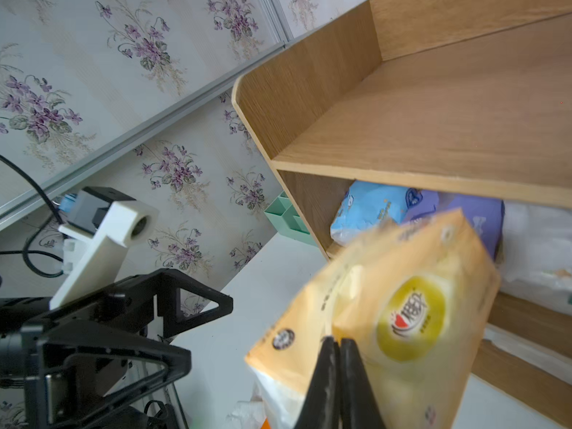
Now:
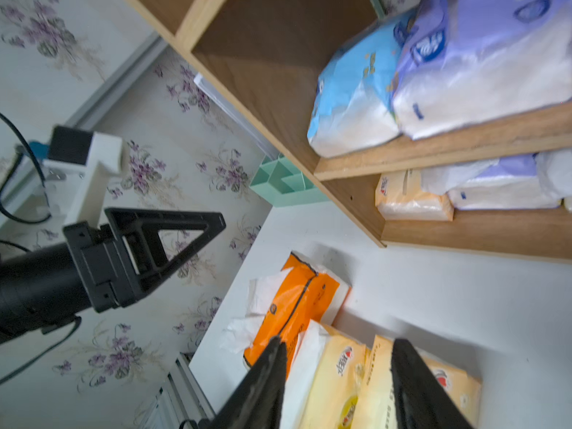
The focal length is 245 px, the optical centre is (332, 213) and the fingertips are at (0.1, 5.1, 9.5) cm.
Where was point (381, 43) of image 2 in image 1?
[396, 198]
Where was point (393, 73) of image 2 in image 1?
[396, 223]
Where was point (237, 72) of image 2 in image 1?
[298, 180]
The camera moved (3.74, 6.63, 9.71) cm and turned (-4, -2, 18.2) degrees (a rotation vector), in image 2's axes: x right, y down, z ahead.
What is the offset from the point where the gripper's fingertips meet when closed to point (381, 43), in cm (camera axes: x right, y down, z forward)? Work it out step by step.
In image 1: (396, 198)
Lens distortion: small, but non-square pixels can throw off triangulation
Depth ≈ 19.9 cm
Right of the camera ≈ 4.0 cm
Down from the camera ≈ -12.9 cm
Offset = (right, down, depth) - fingertips = (4.0, -12.9, 19.9) - (0.1, 5.1, 9.5) = (3.9, -18.0, 10.4) cm
If I closed now, would that point be between the fingertips? no
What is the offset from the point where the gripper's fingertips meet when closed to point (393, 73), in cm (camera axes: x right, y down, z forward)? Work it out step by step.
In image 1: (396, 223)
Lens distortion: small, but non-square pixels can throw off triangulation
Depth ≈ 18.5 cm
Right of the camera ≈ 4.6 cm
Down from the camera ≈ -9.8 cm
Offset = (right, down, depth) - fingertips = (4.6, -9.8, 18.5) - (0.1, 5.1, 9.5) = (4.5, -14.9, 9.0) cm
If I closed now, would that point be between the fingertips? no
